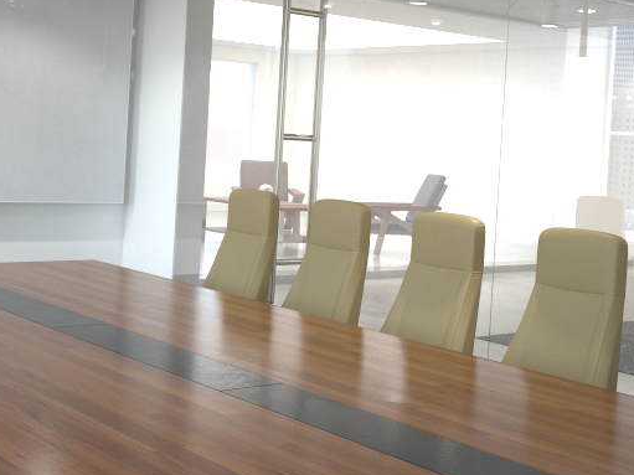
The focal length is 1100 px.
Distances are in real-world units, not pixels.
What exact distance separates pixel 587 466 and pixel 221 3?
7573mm

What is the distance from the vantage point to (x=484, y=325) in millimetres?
7505

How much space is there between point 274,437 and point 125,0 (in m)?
8.40

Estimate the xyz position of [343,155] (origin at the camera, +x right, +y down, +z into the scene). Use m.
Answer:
(0.20, -0.64, 8.61)

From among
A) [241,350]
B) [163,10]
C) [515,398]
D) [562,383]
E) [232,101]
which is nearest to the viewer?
[515,398]

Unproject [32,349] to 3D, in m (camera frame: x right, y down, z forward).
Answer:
(-1.05, 0.41, 4.10)

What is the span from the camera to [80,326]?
4.60 m

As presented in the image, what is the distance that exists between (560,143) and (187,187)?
4332mm

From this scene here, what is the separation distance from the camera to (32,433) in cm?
301

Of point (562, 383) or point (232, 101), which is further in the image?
point (232, 101)

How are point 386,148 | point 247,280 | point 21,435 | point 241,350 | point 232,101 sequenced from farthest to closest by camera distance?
point 232,101 → point 386,148 → point 247,280 → point 241,350 → point 21,435

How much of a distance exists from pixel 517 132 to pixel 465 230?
2.21m

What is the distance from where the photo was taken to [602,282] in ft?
15.2

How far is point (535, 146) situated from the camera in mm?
7137

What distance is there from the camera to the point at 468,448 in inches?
122

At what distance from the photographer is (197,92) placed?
10179 millimetres

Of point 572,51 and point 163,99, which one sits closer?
point 572,51

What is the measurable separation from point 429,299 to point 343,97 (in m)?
3.54

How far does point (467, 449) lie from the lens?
309 centimetres

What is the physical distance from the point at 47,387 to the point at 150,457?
0.80 metres

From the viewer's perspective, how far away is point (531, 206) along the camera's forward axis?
23.5 ft

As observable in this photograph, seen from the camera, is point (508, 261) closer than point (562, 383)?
No

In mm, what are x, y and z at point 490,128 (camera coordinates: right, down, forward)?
(1179, -741, 7426)
